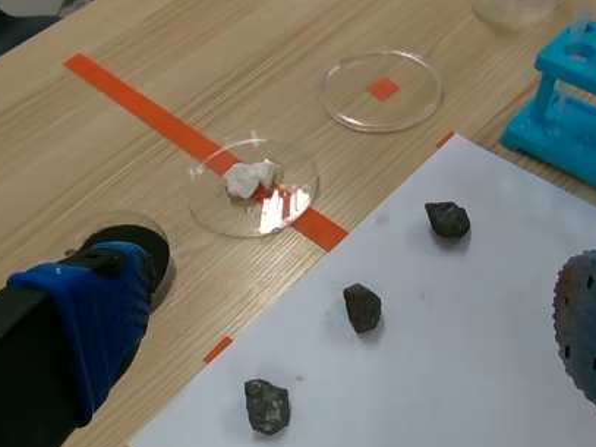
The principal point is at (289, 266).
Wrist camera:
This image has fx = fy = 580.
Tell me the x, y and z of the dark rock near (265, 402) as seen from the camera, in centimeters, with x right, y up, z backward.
(-1.2, -6.8, -29.1)
